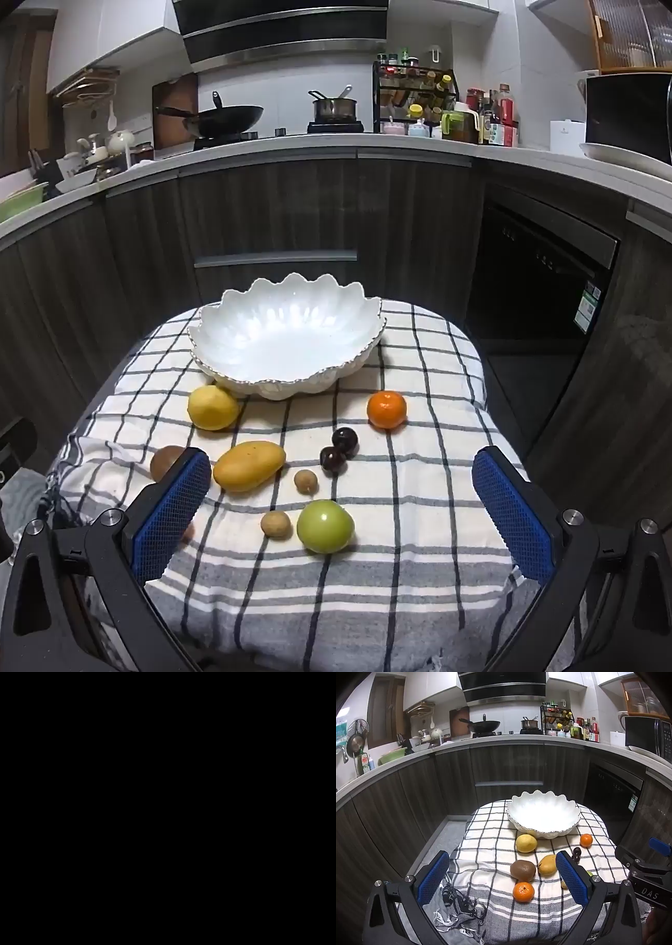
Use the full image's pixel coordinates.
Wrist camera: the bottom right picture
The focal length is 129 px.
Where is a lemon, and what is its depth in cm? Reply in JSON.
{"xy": [526, 843], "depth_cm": 34.6}
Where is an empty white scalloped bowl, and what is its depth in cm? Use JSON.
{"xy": [543, 814], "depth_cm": 52.7}
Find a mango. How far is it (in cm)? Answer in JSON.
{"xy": [547, 865], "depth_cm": 28.8}
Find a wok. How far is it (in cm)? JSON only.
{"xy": [484, 725], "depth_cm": 96.0}
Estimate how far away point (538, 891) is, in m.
0.26
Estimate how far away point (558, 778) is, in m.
0.98
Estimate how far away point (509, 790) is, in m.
1.10
